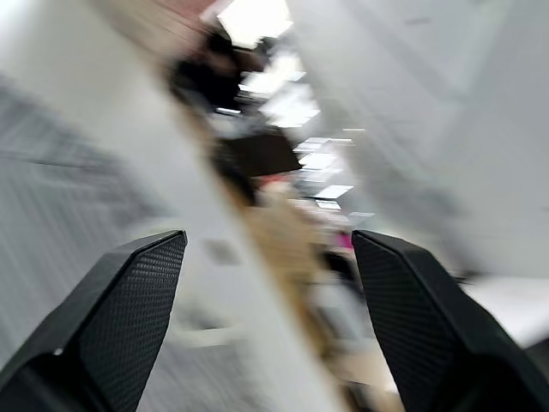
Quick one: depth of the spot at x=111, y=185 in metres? roughly 0.279 meters
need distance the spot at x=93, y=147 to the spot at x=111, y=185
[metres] roughly 0.055 meters
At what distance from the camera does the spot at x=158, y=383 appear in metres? roughly 0.194 meters
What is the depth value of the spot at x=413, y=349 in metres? roughly 0.065 meters
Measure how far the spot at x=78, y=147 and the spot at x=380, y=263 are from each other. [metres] roughly 0.315 meters
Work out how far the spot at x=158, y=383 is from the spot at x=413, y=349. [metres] roughly 0.198 meters
